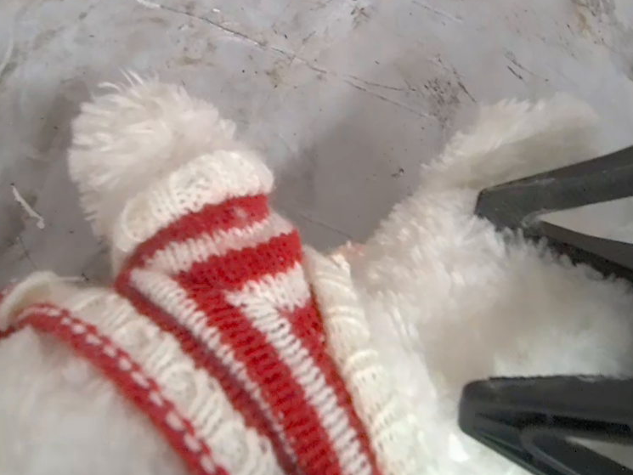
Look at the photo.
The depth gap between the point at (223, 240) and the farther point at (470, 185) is 5.7 centimeters.
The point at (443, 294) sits 14.8 centimeters from the camera.
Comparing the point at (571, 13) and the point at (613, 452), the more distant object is the point at (571, 13).
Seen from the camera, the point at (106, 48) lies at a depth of 23.3 centimeters.
